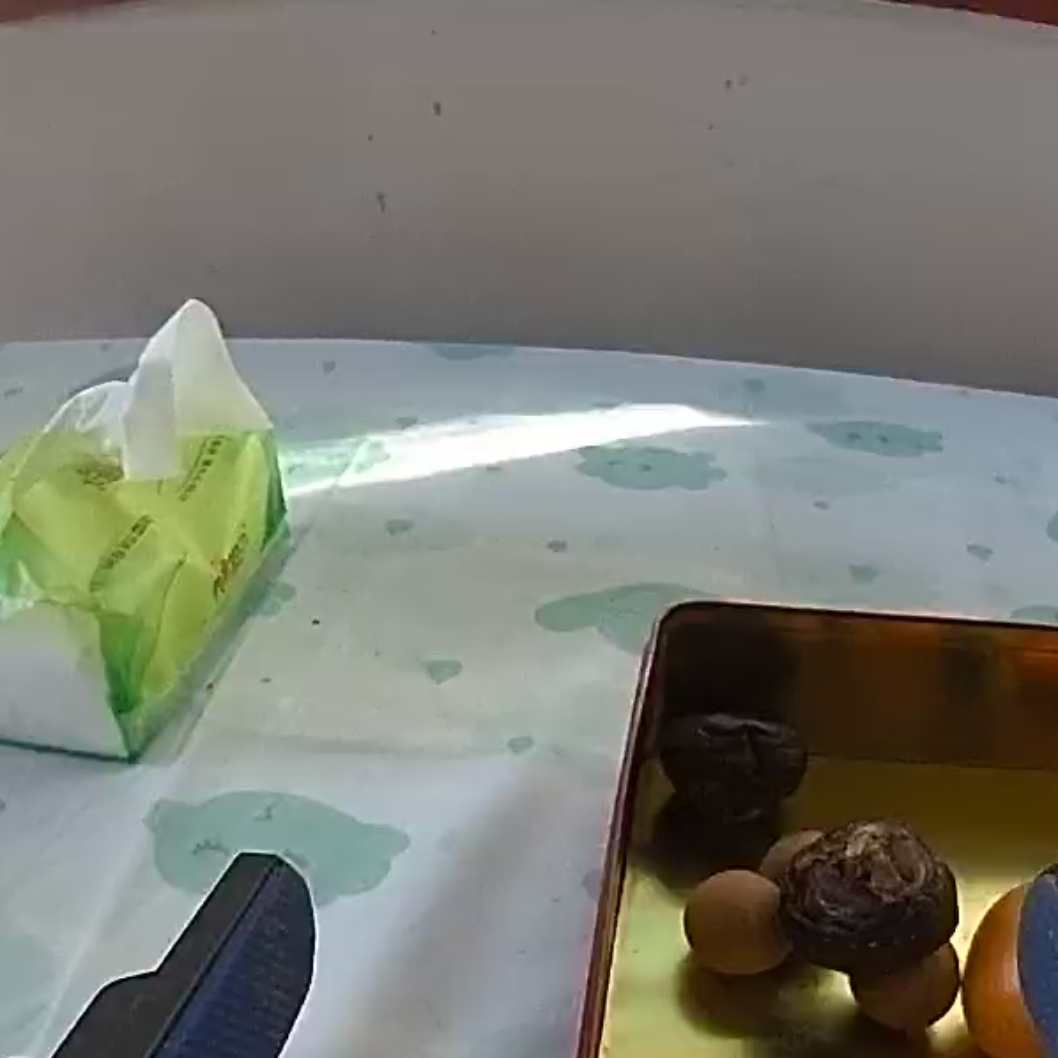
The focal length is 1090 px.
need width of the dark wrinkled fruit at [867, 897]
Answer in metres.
Just about 0.035 metres.
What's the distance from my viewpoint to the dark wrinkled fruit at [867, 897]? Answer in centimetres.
Around 21.2 centimetres.
